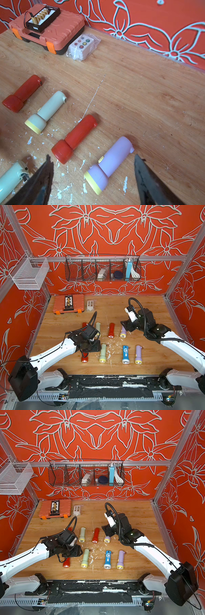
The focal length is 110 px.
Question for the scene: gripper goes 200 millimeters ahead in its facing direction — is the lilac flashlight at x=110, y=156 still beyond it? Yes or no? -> no
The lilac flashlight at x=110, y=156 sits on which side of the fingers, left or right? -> right
